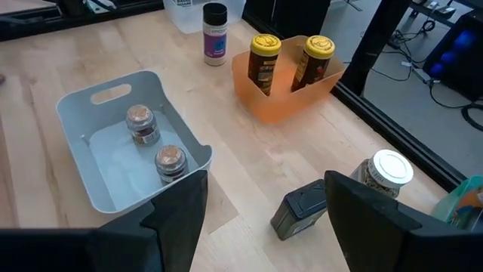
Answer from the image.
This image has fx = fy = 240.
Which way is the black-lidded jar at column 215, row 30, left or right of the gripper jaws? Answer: Left
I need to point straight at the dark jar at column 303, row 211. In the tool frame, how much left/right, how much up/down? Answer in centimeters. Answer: Right: 5.2 cm, down: 10.8 cm
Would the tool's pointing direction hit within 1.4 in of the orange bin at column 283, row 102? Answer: No
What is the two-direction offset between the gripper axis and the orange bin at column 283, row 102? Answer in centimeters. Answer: Right: 5.4 cm, down: 3.0 cm
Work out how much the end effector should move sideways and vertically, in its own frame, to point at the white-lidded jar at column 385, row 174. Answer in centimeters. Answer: Right: 14.4 cm, down: 7.5 cm
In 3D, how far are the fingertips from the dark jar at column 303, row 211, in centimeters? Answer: 16.7 cm
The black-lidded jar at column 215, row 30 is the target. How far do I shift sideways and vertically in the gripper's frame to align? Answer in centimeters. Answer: Left: 6.3 cm, up: 8.2 cm
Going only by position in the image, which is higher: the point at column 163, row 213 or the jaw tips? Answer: The jaw tips
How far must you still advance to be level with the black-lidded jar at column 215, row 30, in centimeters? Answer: 39.8 cm
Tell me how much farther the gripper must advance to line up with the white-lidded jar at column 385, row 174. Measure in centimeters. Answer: 13.8 cm
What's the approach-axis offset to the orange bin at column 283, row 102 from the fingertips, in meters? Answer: 0.291 m
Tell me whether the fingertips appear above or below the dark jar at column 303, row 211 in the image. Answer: Above
